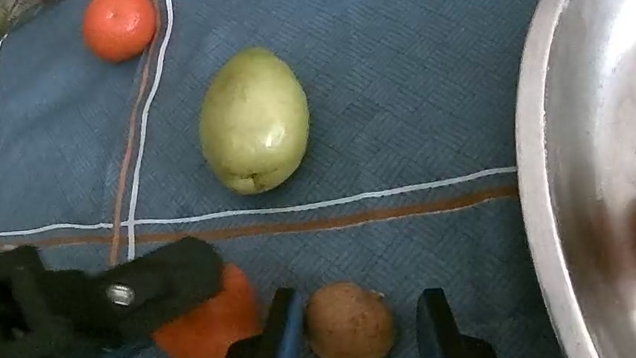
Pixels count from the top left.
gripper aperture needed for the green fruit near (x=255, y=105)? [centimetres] 3.6 centimetres.
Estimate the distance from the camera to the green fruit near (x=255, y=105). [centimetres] 13.6 centimetres.
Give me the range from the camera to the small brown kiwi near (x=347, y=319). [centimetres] 11.6 centimetres.
